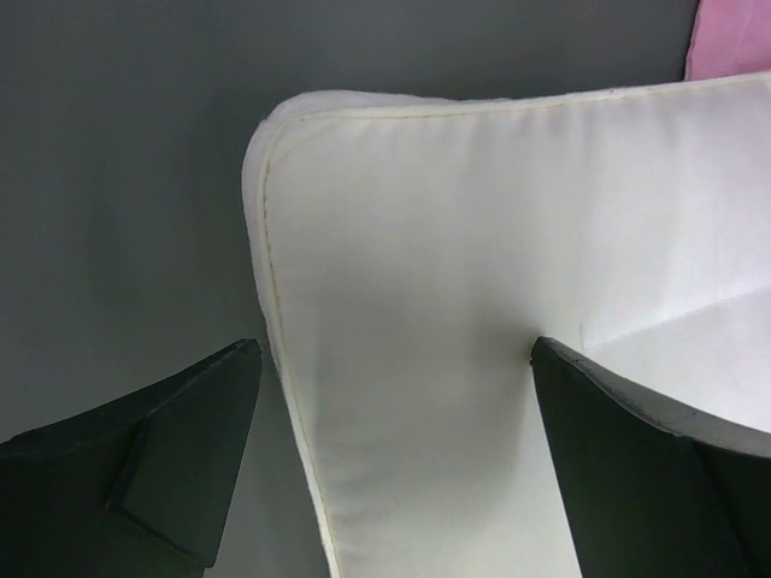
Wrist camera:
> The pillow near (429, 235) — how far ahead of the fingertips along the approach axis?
About 2.6 centimeters along the axis.
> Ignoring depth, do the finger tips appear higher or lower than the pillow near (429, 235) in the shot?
In the shot, the finger tips appear lower than the pillow near (429, 235).
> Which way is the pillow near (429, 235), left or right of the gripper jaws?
I'm going with right.
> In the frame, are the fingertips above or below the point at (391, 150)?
The fingertips appear below the point at (391, 150) in the frame.
